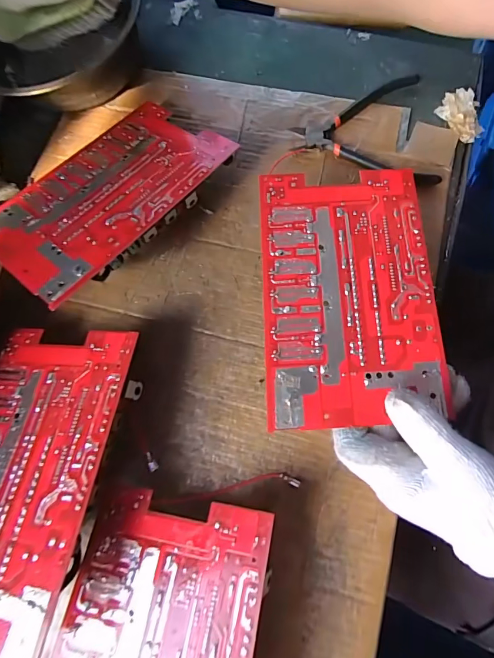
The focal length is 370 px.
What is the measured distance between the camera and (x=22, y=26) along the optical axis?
0.330 meters

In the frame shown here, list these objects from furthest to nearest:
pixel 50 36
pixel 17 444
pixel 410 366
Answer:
pixel 50 36 → pixel 17 444 → pixel 410 366

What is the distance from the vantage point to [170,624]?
0.261m

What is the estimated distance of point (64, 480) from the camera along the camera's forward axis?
282mm

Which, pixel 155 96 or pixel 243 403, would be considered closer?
pixel 243 403

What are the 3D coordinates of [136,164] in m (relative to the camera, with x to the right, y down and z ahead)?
(-0.093, -0.151, 0.338)

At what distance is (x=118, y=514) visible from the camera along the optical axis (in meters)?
0.297

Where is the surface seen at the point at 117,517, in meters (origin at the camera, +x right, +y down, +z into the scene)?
(-0.083, 0.126, 0.296)

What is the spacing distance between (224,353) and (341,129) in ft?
0.806

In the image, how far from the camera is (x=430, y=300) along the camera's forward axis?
258 millimetres

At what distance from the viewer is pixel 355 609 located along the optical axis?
27.3cm

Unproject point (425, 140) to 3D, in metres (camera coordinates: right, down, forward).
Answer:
(0.179, -0.189, 0.322)

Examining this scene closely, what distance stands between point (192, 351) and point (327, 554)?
0.605ft

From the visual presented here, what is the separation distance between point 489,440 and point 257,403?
262mm

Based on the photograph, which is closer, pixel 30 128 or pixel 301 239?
pixel 301 239

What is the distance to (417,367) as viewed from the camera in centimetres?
25.3

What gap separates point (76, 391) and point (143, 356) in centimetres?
5.7

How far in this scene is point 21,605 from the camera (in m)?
0.264

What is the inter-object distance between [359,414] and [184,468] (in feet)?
0.478

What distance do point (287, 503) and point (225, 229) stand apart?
235 mm

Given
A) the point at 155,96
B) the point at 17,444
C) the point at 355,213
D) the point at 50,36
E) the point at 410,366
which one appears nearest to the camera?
the point at 410,366

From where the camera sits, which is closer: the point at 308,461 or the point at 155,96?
the point at 308,461

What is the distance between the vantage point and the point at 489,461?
211mm
